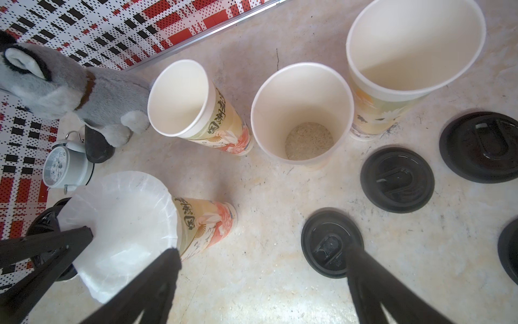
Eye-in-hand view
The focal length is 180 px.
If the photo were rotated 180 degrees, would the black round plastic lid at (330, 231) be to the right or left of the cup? right
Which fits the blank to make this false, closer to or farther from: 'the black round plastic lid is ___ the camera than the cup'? closer to
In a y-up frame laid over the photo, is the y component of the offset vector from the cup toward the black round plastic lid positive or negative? negative
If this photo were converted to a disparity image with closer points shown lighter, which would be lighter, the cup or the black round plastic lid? the cup
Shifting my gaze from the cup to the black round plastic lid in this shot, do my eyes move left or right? left
